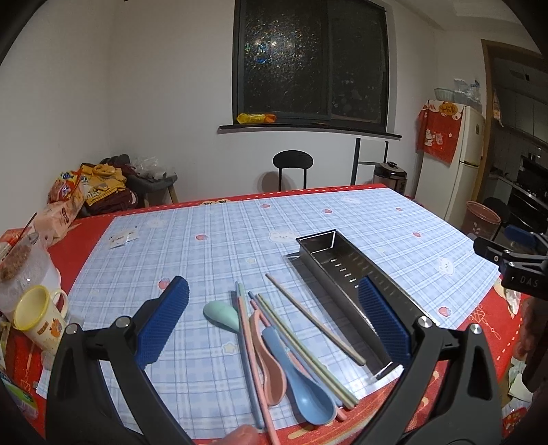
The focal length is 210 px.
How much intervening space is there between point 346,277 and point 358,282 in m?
0.023

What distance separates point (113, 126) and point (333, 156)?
1582 millimetres

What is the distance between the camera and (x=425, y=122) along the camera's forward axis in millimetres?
1463

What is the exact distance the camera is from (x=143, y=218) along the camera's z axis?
547 millimetres

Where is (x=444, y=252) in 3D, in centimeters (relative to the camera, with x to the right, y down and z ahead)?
(43.5, 8.5, 40.4)

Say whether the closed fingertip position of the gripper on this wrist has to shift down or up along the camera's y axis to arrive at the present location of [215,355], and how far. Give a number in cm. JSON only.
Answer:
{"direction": "down", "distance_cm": 14.2}

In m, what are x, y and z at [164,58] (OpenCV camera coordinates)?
(-0.679, -0.997, 0.886)

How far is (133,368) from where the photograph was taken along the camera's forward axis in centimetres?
4.1

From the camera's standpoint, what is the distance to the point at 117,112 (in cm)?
93.1

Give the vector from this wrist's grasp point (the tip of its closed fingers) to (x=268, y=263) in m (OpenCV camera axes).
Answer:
(-0.011, 0.049, 0.269)

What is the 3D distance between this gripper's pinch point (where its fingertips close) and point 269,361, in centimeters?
15.4

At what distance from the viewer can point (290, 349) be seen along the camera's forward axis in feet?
0.783

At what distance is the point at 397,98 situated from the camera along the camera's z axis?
56.45 inches

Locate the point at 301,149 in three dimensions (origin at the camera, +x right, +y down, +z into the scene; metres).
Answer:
(0.196, -0.498, 1.427)

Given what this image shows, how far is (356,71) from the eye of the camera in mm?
1359

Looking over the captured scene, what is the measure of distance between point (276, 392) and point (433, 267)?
41.1 centimetres

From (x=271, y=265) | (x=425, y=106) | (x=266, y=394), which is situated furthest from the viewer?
(x=425, y=106)

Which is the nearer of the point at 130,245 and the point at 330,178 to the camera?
the point at 130,245

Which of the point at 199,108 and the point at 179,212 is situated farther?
the point at 199,108

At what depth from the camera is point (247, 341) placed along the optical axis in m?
0.234

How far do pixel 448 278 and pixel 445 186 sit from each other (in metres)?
1.635

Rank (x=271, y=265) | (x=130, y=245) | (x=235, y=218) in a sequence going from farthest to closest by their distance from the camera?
(x=235, y=218)
(x=130, y=245)
(x=271, y=265)

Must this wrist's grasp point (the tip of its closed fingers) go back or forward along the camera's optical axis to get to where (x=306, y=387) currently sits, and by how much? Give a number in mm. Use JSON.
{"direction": "forward", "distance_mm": 48}

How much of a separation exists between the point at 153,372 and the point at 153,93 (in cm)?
138.3

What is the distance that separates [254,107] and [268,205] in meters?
0.996

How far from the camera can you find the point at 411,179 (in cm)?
186.8

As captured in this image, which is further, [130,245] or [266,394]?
[130,245]
